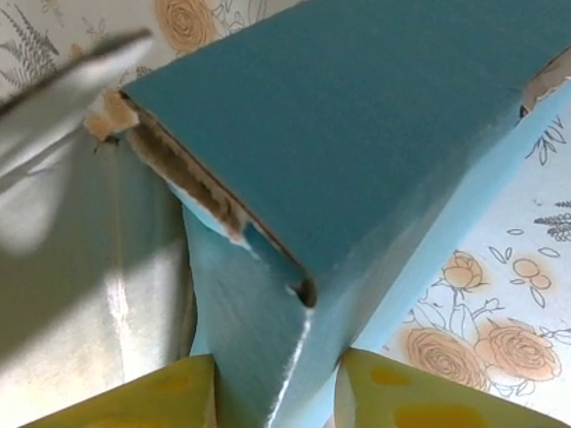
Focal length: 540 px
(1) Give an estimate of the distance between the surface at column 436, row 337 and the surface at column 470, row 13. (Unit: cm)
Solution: 18.0cm
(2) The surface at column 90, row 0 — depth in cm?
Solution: 28.3cm
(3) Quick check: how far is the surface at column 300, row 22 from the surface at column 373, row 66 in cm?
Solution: 1.3cm
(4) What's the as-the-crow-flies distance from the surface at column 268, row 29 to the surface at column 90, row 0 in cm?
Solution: 24.8cm
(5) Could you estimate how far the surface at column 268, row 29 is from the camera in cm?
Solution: 7.7cm
